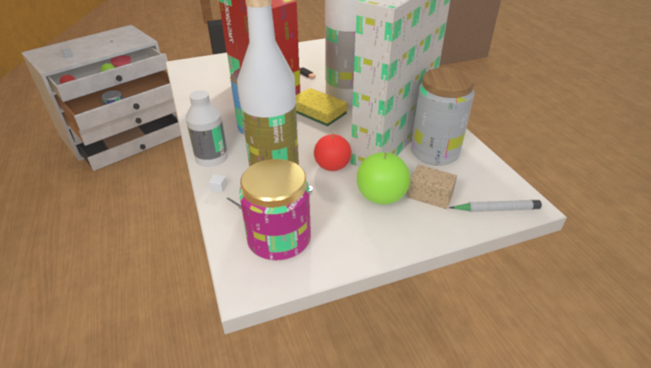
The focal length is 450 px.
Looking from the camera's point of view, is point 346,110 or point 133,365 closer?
point 346,110

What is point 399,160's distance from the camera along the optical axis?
0.652 m

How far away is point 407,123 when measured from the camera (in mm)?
757

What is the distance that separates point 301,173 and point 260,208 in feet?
0.223

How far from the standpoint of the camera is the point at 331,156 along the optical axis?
706mm

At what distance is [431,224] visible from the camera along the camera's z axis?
64.8 cm

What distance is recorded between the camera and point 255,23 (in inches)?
21.07

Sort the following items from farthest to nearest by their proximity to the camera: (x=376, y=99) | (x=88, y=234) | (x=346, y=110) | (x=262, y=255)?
(x=88, y=234), (x=346, y=110), (x=376, y=99), (x=262, y=255)

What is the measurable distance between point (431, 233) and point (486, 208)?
96 millimetres

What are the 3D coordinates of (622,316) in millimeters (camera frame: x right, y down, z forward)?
(977, 435, 1473)

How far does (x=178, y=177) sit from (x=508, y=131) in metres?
1.661

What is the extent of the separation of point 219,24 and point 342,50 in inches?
68.91

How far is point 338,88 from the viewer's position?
34.81 inches

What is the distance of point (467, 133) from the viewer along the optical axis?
0.830 metres

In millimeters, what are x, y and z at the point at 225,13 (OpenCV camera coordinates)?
(-194, -331, 868)

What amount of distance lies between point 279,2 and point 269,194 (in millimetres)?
417

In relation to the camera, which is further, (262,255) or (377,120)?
(377,120)

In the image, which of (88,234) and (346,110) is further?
(88,234)

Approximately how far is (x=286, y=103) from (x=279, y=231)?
0.169 metres

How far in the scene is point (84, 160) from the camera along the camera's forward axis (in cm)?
214.3

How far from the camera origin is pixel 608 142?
224.3 centimetres

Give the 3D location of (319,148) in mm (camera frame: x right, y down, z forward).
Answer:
(-9, -57, 714)

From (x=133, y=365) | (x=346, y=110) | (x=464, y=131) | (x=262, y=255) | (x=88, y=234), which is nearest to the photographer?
(x=262, y=255)
